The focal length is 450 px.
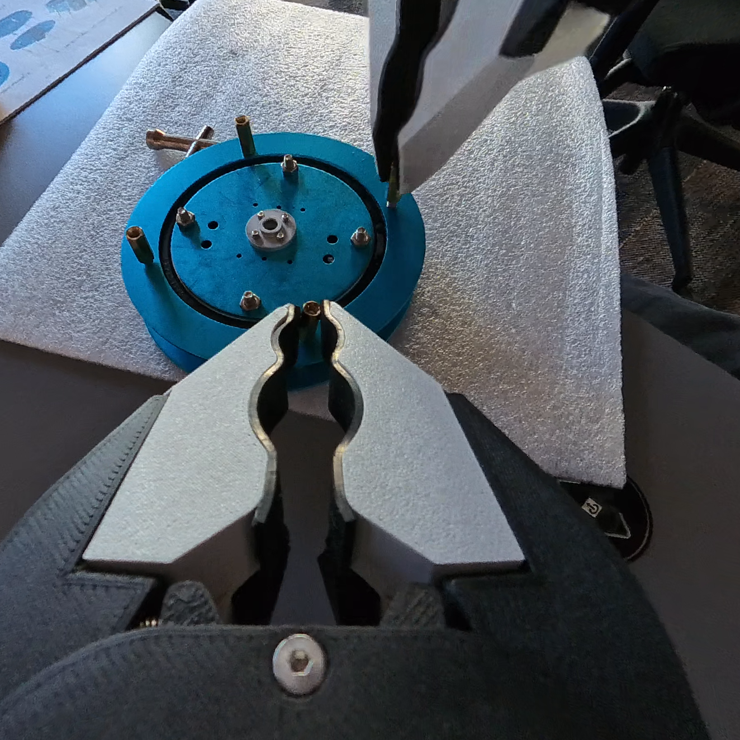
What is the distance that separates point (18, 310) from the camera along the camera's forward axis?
0.608 ft

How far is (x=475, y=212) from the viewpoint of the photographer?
21.4 centimetres

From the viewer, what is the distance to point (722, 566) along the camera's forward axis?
15.7 cm

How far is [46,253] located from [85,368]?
0.071 meters

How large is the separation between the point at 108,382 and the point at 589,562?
0.580ft

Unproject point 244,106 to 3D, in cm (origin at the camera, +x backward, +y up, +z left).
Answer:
(-24.7, 15.5, 7.5)

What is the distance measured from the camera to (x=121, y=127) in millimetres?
239

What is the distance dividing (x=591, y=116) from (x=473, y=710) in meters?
0.281

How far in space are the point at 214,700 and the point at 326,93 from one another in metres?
0.287

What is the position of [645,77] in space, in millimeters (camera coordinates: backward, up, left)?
(-768, 477, -433)

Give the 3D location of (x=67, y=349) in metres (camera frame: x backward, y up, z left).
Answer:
(-0.178, 0.010, 0.132)

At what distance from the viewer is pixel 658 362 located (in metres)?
0.186

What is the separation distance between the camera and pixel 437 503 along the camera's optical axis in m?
0.075

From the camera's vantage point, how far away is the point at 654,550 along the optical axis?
0.157 meters

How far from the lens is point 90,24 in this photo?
0.951 feet

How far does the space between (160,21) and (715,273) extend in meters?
1.208

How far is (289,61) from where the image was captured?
26.9 centimetres
